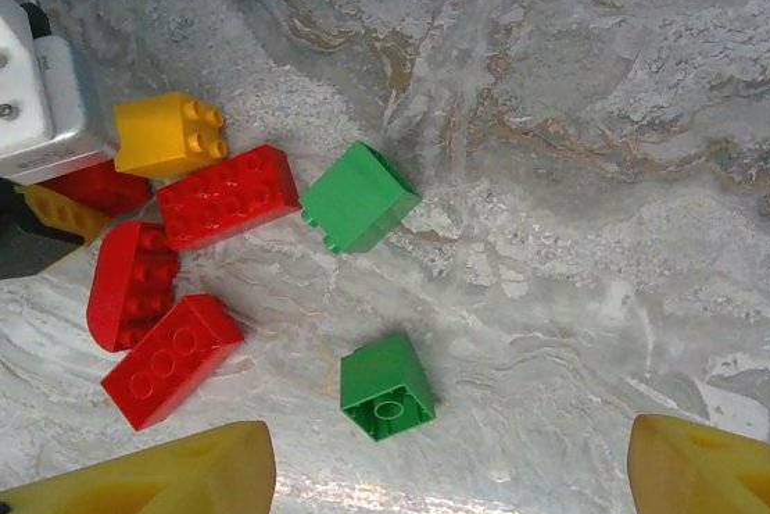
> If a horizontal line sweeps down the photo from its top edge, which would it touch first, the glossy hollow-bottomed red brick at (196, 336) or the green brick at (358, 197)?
the green brick
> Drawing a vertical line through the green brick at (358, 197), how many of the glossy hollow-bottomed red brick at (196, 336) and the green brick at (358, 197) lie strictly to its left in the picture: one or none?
one
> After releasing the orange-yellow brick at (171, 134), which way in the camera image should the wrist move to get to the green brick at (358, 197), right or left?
right
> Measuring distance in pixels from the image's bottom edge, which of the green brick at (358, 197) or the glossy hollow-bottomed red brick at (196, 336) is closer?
the glossy hollow-bottomed red brick
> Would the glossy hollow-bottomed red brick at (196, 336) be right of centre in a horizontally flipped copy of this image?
yes
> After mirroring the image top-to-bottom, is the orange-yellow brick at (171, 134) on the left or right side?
left
